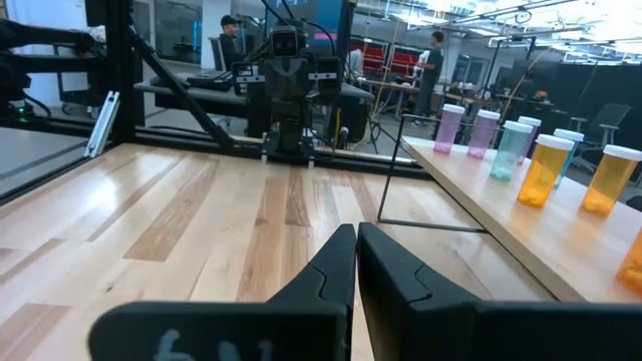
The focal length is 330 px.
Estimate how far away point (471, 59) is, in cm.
389.6
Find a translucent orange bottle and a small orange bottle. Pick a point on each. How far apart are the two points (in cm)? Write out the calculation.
Translucent orange bottle: at (554, 146), depth ~ 26.9 cm
Small orange bottle: at (627, 271), depth ~ 19.2 cm
Gap in the image plane ~ 8.3 cm
Depth gap = 26.9 - 19.2 = 7.7 cm
Distance = sqrt(gap in the image plane**2 + depth gap**2) = sqrt(8.3**2 + 7.7**2) = 11.3 cm
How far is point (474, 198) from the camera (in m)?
0.29
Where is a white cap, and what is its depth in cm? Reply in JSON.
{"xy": [620, 151], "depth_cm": 28.0}
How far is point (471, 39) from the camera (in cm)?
384.6
